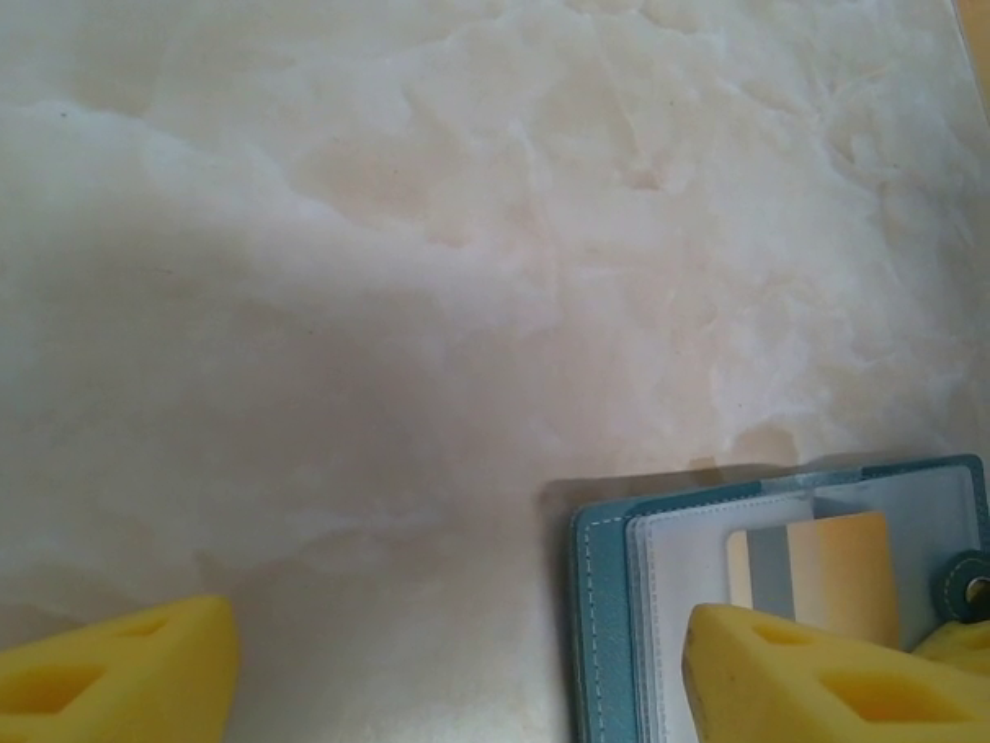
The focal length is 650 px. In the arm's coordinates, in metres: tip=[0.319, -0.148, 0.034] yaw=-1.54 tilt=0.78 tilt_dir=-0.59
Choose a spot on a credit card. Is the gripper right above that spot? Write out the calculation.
Credit card: pixel (843, 572)
Where the gripper would land: (400, 609)
Offset right in the image ≈ 0.110 m
Offset up in the image ≈ 0.002 m
Image right, in the arm's axes = (cos(yaw), sin(yaw)) = (cos(-1.54), sin(-1.54)) = (0.031, -1.000)
Image up, in the arm's axes = (-sin(yaw), cos(yaw)) = (1.000, 0.031)
Move = offset right × image right + offset up × image up = 0.110 × (0.031, -1.000) + 0.002 × (1.000, 0.031) = (0.005, -0.110) m
Target = tip + move = (0.319, -0.148) + (0.005, -0.110) = (0.324, -0.258) m
Distance to move = √(0.005² + (-0.110)²) = 0.110 m
Lined up (within 0.02 m)? 0.110 ≥ 0.02, so no
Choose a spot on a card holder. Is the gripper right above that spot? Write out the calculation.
Card holder: pixel (606, 654)
Where the gripper would land: (400, 609)
Offset right in the image ≈ 0.043 m
Offset up in the image ≈ -0.011 m
Image right, in the arm's axes = (cos(yaw), sin(yaw)) = (cos(-1.54), sin(-1.54)) = (0.031, -1.000)
Image up, in the arm's axes = (-sin(yaw), cos(yaw)) = (1.000, 0.031)
Move = offset right × image right + offset up × image up = 0.043 × (0.031, -1.000) + (-0.011) × (1.000, 0.031) = (-0.010, -0.043) m
Target = tip + move = (0.319, -0.148) + (-0.010, -0.043) = (0.309, -0.191) m
Distance to move = √((-0.010)² + (-0.043)²) = 0.044 m
Lined up (within 0.02 m)? 0.044 ≥ 0.02, so no
